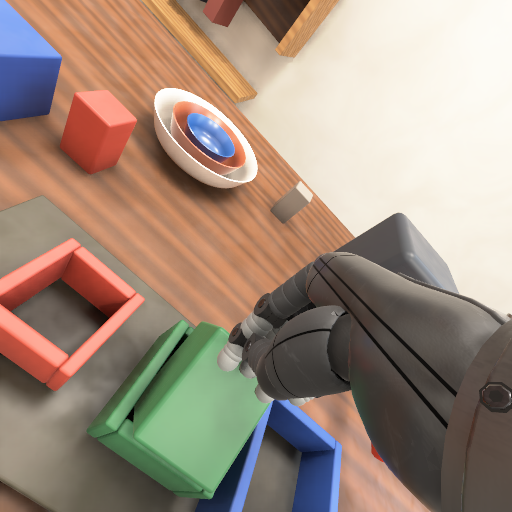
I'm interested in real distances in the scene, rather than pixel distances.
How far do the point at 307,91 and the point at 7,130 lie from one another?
1.502m

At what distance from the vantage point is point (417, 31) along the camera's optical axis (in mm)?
1209

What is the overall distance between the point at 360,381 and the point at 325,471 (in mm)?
260

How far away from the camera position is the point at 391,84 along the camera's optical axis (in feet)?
4.384

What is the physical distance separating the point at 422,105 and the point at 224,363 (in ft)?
5.468

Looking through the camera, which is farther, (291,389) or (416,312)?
(291,389)

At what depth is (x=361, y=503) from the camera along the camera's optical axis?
33.4 cm

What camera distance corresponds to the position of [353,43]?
130.0 centimetres

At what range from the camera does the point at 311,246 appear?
591 mm

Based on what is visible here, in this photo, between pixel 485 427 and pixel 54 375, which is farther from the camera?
pixel 54 375

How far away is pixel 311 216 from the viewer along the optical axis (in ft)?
2.204

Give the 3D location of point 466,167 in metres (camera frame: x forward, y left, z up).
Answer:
(1.420, -1.096, 0.461)

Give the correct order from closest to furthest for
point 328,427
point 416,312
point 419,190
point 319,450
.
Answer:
point 416,312 < point 319,450 < point 328,427 < point 419,190

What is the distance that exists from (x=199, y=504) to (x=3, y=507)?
0.121 meters

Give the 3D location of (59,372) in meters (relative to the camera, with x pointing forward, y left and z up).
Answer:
(0.160, 0.115, -0.068)

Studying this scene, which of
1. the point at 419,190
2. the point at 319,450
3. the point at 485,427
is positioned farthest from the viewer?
the point at 419,190

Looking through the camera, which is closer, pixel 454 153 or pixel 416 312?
pixel 416 312

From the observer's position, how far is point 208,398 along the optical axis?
0.535 ft

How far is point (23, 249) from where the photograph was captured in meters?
0.221

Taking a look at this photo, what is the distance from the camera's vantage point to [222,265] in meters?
0.384

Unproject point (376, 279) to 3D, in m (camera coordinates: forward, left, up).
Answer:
(0.080, -0.035, -0.007)

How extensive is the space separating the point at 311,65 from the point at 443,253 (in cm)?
133.8

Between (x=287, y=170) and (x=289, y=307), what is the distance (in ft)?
2.124
